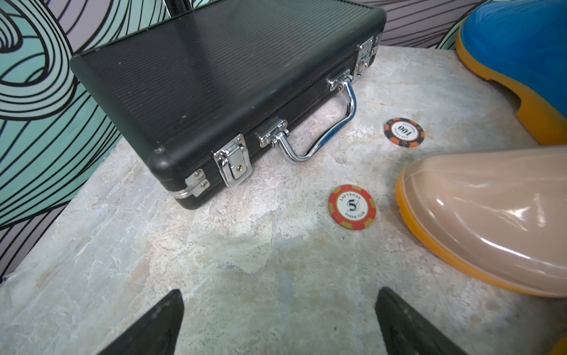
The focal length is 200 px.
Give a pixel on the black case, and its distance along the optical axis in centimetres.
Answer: (214, 77), 18.1 cm
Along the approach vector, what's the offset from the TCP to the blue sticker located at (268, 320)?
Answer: Blue sticker not visible.
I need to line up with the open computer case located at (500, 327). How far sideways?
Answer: Not in this picture.
